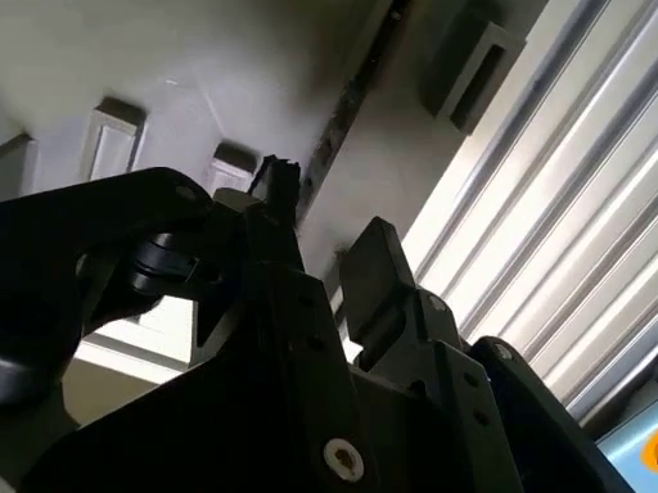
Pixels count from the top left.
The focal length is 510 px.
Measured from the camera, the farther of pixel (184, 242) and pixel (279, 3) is pixel (279, 3).
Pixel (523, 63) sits 197 millimeters from the camera.
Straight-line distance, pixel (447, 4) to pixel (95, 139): 138 millimeters.
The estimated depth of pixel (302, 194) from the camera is 209 millimeters.
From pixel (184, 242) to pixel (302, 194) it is 110 millimeters.
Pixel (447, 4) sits 179 millimeters from the camera.
